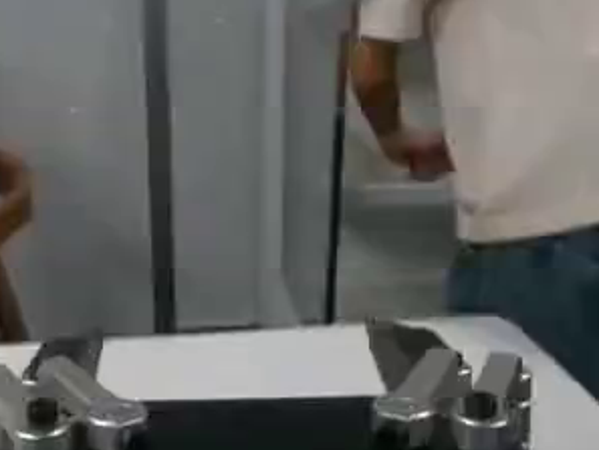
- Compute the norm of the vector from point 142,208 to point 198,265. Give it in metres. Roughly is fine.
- Estimated: 0.23m.
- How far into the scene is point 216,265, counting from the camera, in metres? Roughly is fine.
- Roughly 1.93m from the viewpoint.
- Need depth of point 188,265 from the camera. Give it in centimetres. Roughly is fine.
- That's 192cm.
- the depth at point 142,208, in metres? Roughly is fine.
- 1.84m.
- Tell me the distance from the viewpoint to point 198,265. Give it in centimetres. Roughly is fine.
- Roughly 192cm.
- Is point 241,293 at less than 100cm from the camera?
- no
